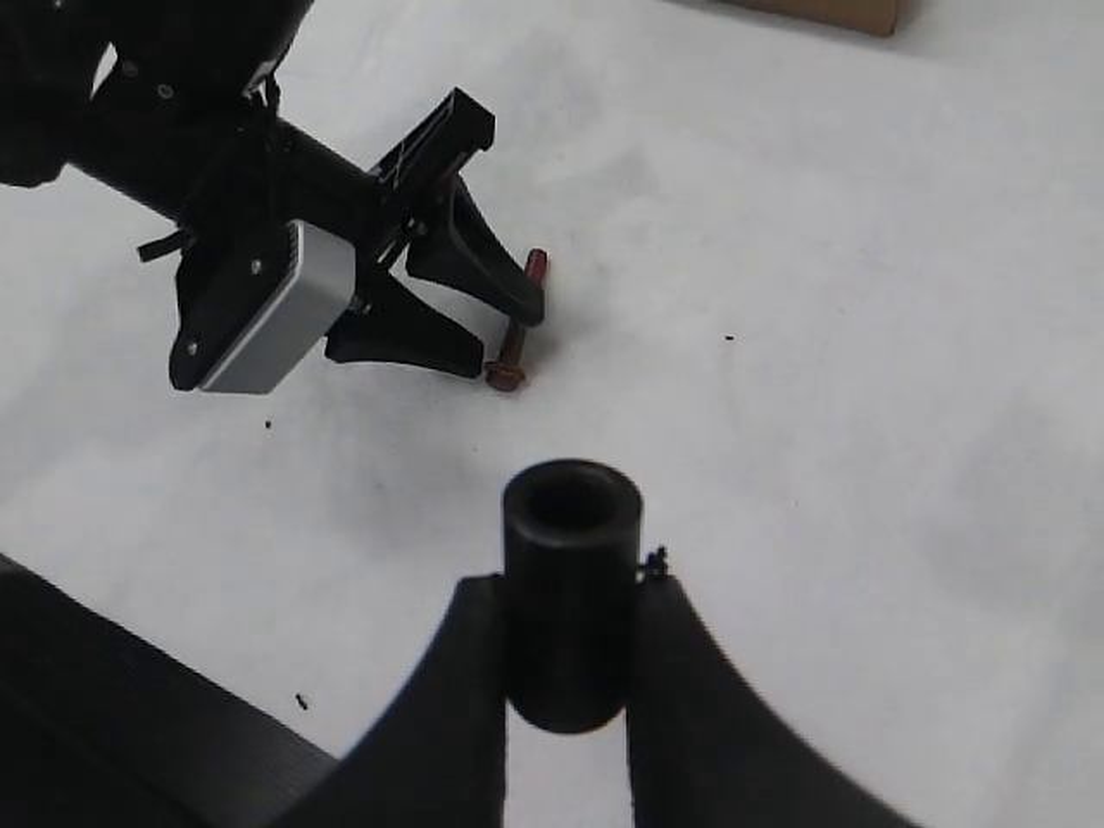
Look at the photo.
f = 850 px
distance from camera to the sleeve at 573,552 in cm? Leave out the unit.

9.7

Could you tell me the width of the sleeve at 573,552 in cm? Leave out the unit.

1.6

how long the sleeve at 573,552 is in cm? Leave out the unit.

3.5

